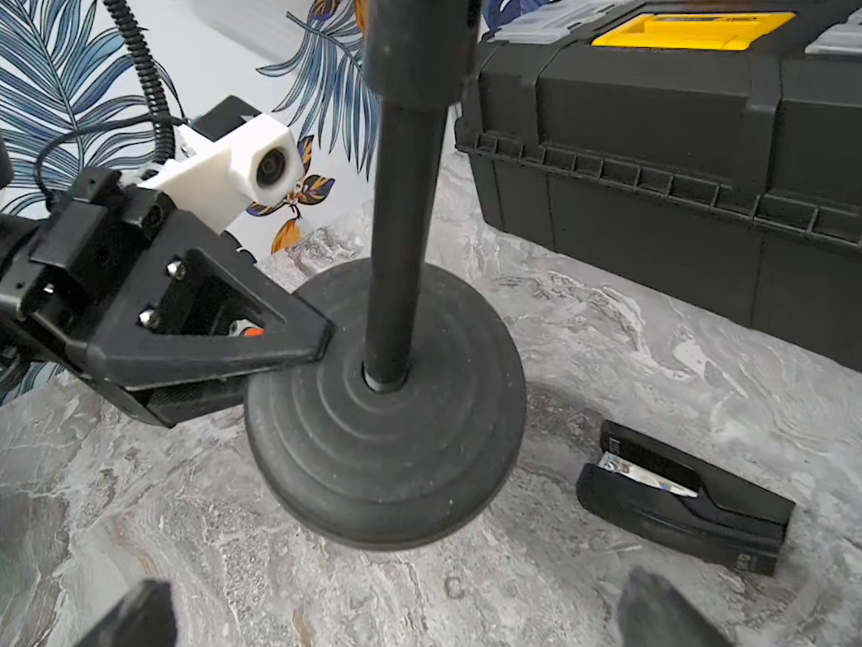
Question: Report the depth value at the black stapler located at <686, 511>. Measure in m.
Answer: 0.298

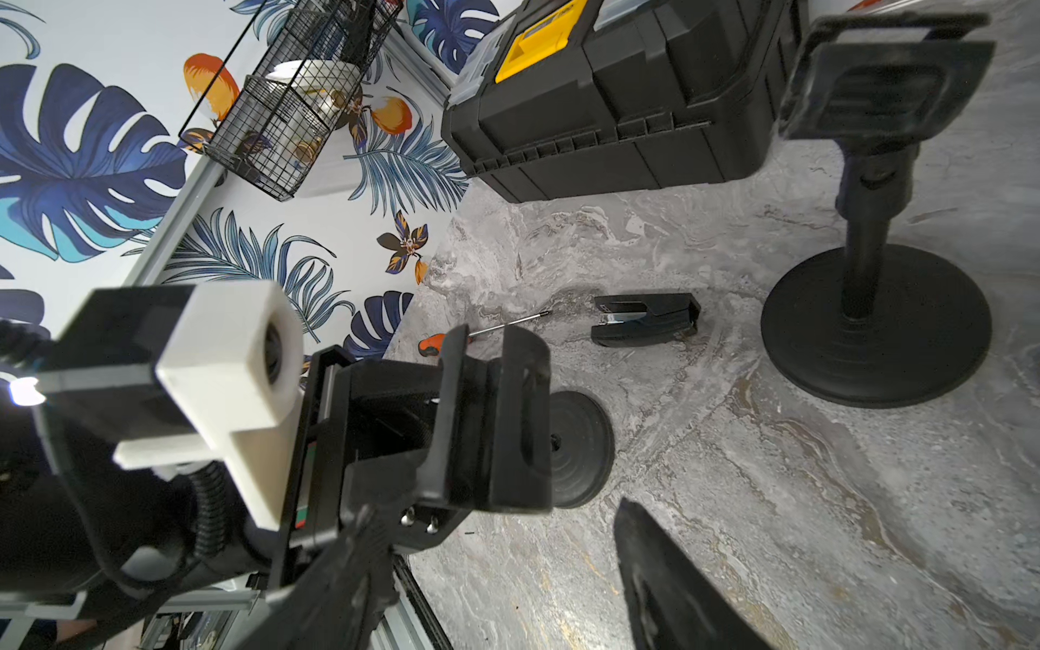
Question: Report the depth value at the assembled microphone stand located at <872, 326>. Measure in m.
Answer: 0.245

